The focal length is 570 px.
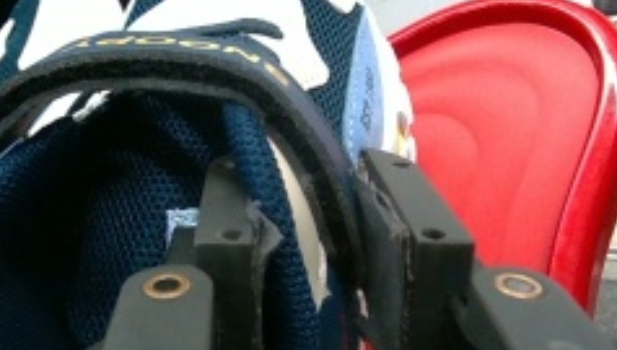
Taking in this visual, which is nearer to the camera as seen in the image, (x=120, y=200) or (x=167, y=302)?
(x=167, y=302)

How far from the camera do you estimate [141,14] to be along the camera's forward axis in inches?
6.14

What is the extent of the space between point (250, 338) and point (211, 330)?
15mm

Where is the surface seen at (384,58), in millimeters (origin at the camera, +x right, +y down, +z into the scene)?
(21, -33, 161)

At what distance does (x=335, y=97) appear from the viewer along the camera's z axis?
131mm

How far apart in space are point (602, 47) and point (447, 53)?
7.0cm

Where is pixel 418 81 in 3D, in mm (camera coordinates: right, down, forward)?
(53, -46, 281)

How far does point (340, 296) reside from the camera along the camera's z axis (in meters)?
0.098

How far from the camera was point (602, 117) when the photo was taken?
216 mm

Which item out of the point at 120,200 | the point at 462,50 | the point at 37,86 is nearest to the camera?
the point at 37,86

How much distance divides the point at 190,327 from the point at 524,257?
169 millimetres

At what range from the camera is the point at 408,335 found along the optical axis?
0.081 metres

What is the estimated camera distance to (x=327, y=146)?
95mm

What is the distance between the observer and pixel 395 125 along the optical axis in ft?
0.519

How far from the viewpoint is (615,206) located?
209mm

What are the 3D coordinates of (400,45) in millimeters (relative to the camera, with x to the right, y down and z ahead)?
(46, -66, 290)

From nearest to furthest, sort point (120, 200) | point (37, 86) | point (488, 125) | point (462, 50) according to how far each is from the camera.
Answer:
point (37, 86) < point (120, 200) < point (488, 125) < point (462, 50)

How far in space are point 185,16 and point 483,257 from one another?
5.60 inches

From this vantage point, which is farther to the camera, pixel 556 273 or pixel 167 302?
pixel 556 273

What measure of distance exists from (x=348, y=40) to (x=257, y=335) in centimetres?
8.6

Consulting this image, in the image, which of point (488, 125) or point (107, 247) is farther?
point (488, 125)

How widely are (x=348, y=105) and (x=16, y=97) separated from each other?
0.233 ft

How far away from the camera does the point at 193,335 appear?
6.2 centimetres
